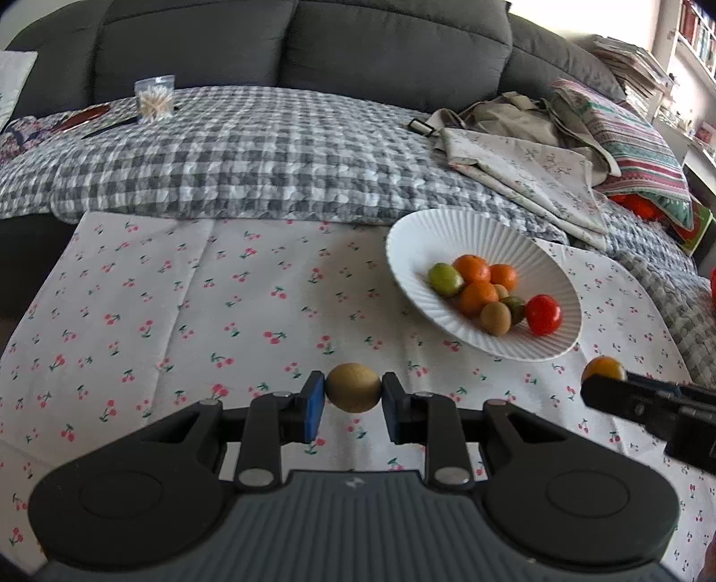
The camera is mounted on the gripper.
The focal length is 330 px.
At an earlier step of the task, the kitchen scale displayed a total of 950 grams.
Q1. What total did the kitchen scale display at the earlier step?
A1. 950 grams

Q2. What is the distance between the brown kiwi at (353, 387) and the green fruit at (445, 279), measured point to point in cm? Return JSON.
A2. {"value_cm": 18}

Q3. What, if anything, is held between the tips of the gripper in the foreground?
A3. A round brown object

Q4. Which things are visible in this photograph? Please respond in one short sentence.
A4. A black gripper, a patterned tablecloth, a white dish of round colourful items, a dark sofa with a checked cover, a striped cushion and a clear container are visible.

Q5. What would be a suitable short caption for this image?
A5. Robotic gripper at work above a floral tablecloth

